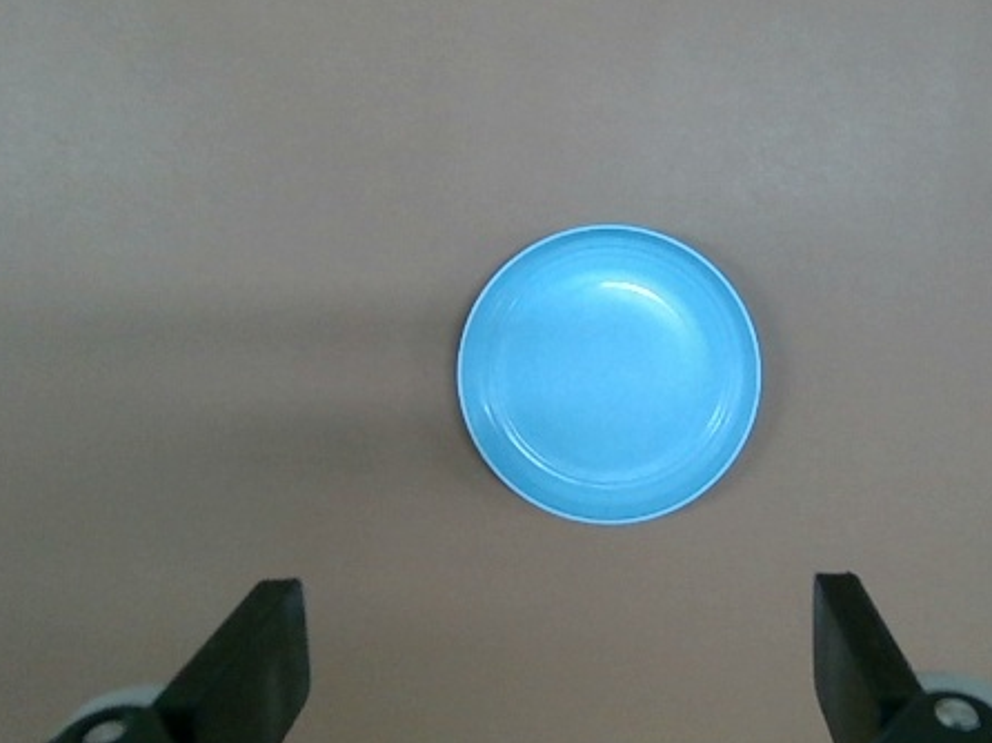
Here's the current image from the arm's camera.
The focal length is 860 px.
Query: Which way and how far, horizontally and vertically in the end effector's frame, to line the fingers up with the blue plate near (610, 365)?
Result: right by 0.9cm; down by 4.9cm
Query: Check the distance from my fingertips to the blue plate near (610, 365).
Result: 41.6cm
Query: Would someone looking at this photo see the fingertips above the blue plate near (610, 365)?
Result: no
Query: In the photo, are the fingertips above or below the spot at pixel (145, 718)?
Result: above
